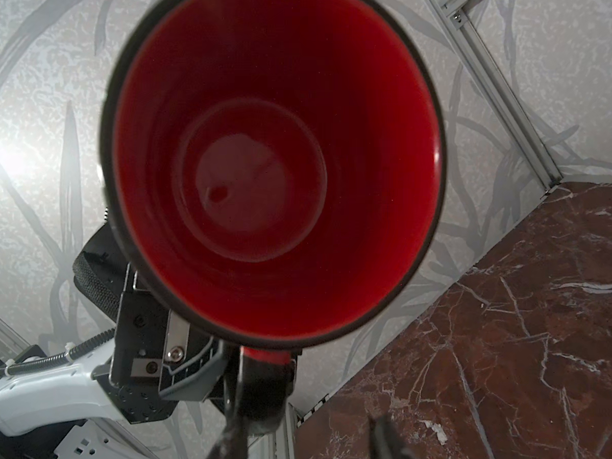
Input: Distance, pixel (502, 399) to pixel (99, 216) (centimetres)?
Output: 71.6 cm.
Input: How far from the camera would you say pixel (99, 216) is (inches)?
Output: 25.8 in.
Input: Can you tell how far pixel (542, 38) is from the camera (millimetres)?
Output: 558 mm.
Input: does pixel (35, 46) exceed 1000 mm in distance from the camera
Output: No.
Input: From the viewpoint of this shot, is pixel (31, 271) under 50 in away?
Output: Yes.
